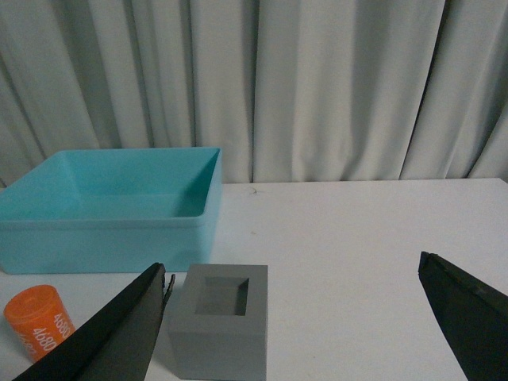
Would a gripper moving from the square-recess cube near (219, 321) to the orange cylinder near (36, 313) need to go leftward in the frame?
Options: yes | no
yes
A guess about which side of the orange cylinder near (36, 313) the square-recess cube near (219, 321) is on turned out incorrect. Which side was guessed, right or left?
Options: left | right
left
